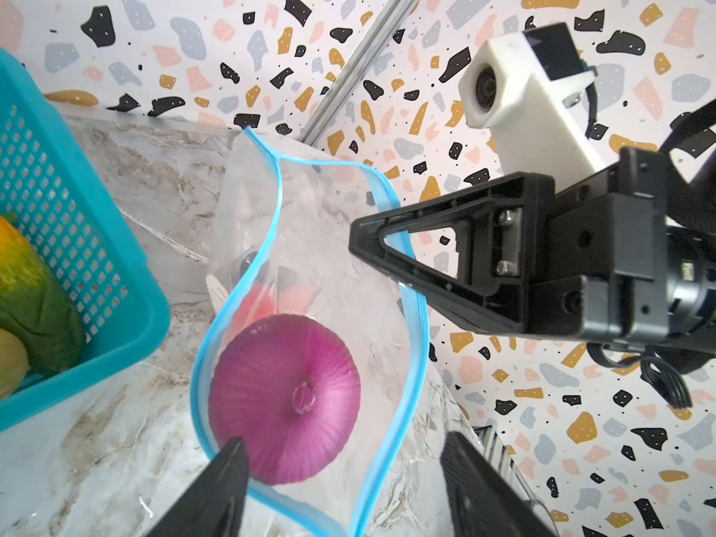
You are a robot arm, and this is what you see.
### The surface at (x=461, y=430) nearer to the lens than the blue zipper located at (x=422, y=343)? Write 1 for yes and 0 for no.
0

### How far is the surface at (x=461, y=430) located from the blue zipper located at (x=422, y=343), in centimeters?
approx. 51.8 centimeters

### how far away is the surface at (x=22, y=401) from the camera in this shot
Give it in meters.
approx. 0.143 meters

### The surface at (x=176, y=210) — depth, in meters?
approx. 0.381 meters

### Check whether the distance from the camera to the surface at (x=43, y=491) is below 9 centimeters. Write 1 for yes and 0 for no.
0

